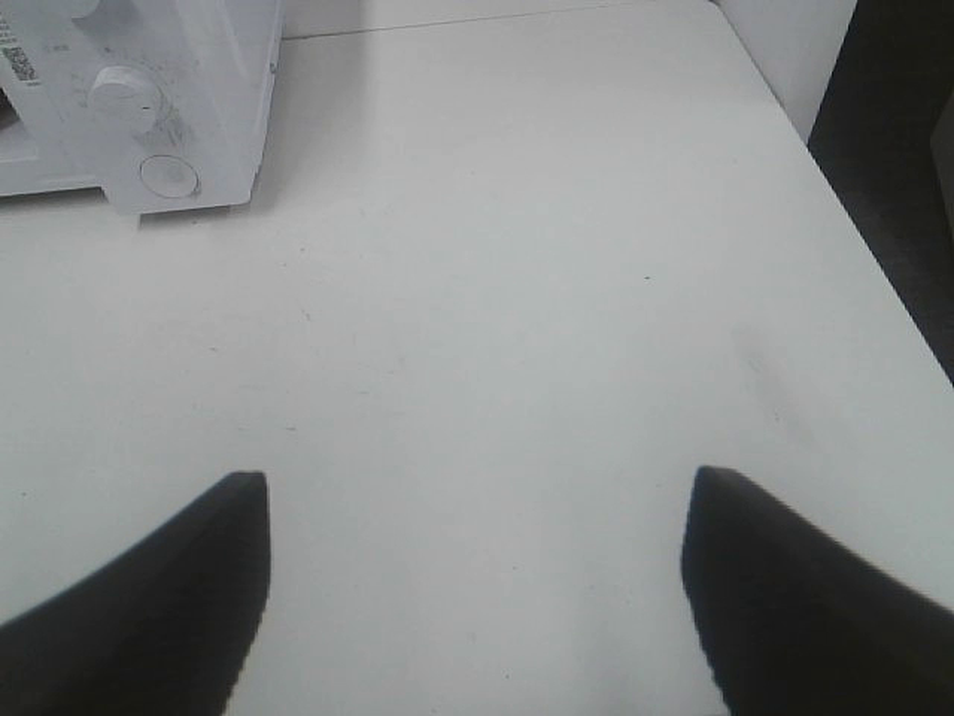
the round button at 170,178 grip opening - 4 cm
